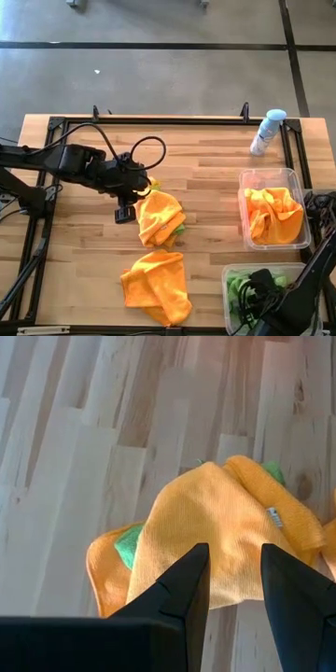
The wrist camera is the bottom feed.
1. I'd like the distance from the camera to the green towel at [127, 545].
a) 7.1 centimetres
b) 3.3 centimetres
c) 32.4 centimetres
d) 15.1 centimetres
c)
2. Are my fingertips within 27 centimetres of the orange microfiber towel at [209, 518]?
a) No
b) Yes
b)
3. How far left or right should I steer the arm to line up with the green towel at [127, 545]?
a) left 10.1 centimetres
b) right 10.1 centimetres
a)
